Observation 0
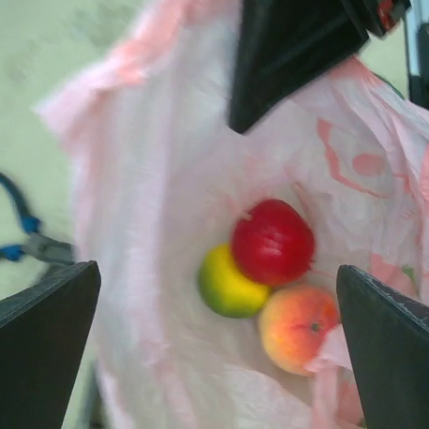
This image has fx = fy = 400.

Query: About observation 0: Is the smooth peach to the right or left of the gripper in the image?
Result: right
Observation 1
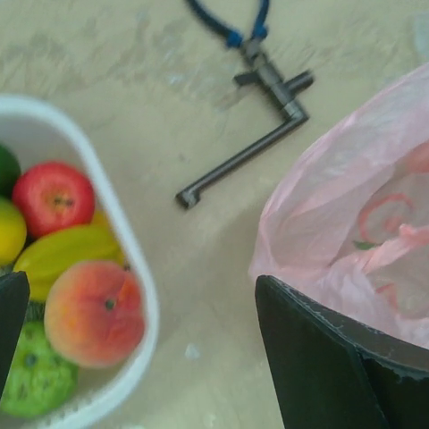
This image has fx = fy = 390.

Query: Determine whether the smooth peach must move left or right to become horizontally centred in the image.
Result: right
